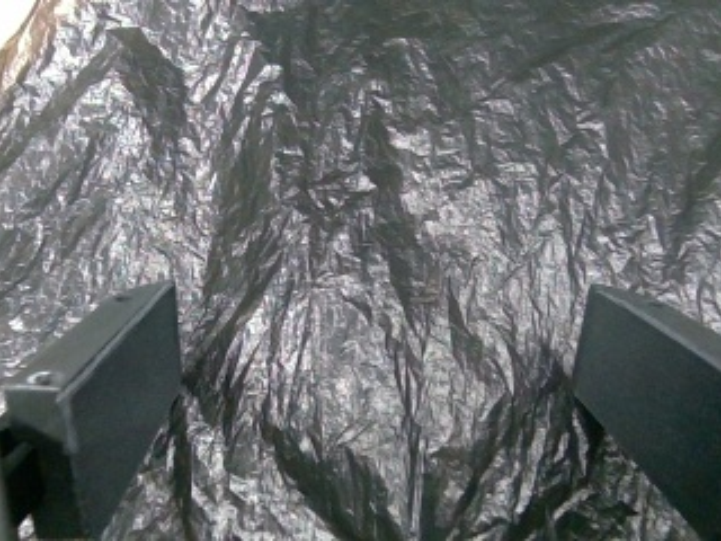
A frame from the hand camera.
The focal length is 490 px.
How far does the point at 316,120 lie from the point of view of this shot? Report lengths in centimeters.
About 15.3cm.
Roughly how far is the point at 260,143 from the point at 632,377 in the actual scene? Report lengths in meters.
About 0.113m apart.
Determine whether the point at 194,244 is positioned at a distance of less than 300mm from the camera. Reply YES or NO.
YES.
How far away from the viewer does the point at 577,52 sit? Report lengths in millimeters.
Its depth is about 164mm.
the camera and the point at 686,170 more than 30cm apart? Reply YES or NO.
NO.
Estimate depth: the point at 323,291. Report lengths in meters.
About 0.130m from the camera.
